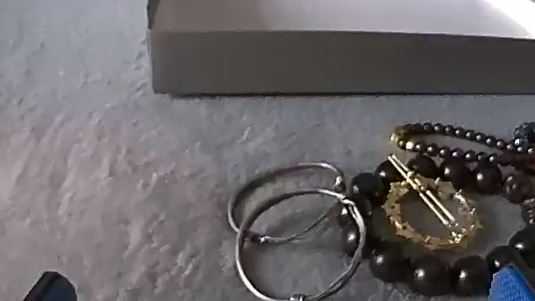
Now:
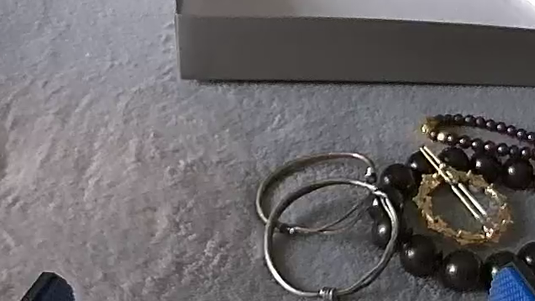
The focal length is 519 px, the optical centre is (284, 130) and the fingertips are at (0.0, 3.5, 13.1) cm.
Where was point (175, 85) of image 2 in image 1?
[147, 100]
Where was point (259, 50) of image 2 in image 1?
[231, 64]
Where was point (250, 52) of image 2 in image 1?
[222, 66]
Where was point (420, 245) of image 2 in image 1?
[388, 251]
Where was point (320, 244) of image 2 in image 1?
[289, 253]
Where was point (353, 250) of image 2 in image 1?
[322, 258]
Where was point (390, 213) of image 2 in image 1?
[358, 221]
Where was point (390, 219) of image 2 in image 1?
[359, 226]
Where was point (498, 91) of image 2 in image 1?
[467, 99]
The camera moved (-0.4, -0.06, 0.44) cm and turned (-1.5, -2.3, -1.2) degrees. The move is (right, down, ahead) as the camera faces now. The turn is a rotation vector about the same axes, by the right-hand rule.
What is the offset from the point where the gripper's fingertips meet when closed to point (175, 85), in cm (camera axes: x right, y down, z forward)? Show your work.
Same point in image 1: (147, 100)
Lens distortion: small
With the camera's turn undone = (147, 100) rotated by (1.5, 2.3, 1.2) degrees = (170, 84)
Disparity in x = 170 - 175 = -5 px, too small to triangulate
Estimated depth ≈ 26.2 cm
Right of the camera = (x - centre x) · depth / focal length = (175 - 284) · 26.2 / 519 = -5.5 cm
Down from the camera = (y - centre y) · depth / focal length = (85 - 130) · 26.2 / 519 = -2.3 cm
From the fingertips = (right, down, depth) - fingertips = (-5.5, -2.3, 26.2) - (0.0, 3.5, 13.1) = (-5.5, -5.8, 13.1) cm
Between the fingers? no
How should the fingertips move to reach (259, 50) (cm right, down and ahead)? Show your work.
Same point in image 1: (231, 64)
Lens distortion: small
With the camera's turn undone = (231, 64) rotated by (1.5, 2.3, 1.2) degrees = (253, 49)
Disparity in x = 253 - 259 = -6 px, too small to triangulate
Estimated depth ≈ 25.4 cm
Right of the camera = (x - centre x) · depth / focal length = (259 - 284) · 25.4 / 519 = -1.2 cm
Down from the camera = (y - centre y) · depth / focal length = (50 - 130) · 25.4 / 519 = -3.9 cm
From the fingertips = (right, down, depth) - fingertips = (-1.2, -3.9, 25.4) - (0.0, 3.5, 13.1) = (-1.2, -7.4, 12.3) cm
Between the fingers? no
